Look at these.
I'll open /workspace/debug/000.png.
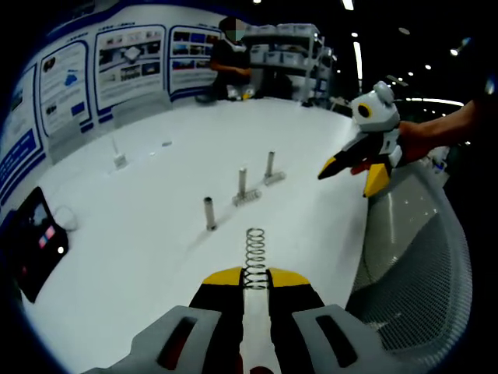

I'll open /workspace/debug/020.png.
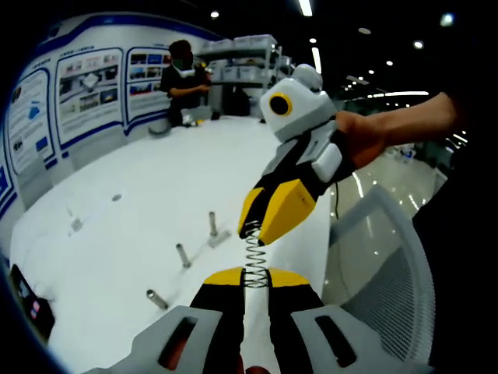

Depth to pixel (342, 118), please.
It's roughly 15.9 centimetres from the lens.
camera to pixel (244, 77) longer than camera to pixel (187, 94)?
Yep
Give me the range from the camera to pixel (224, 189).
Pixel (224, 189) sits about 48.3 centimetres away.
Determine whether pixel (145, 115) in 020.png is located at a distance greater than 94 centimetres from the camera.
Yep
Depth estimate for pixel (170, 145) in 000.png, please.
Pixel (170, 145) in 000.png sits about 48.1 centimetres away.
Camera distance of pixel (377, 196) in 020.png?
About 27.7 centimetres.
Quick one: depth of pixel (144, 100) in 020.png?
Approximately 171.1 centimetres.
